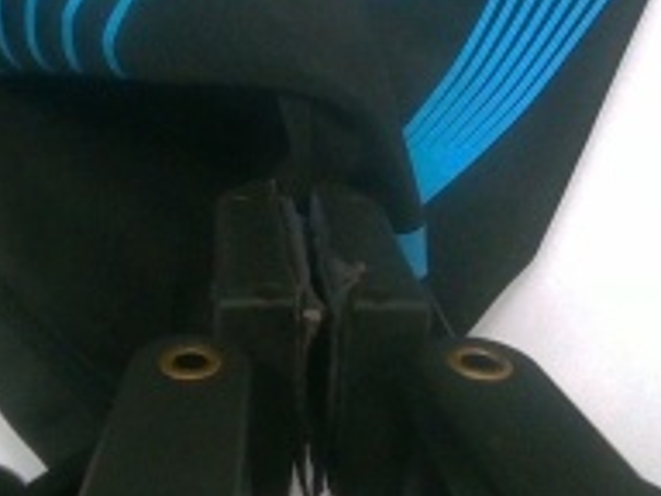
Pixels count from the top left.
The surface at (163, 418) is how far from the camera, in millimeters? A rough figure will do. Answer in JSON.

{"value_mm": 64}

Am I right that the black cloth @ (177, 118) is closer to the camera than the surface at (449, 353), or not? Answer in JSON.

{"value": false}

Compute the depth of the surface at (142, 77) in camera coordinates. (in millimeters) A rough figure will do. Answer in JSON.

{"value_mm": 104}

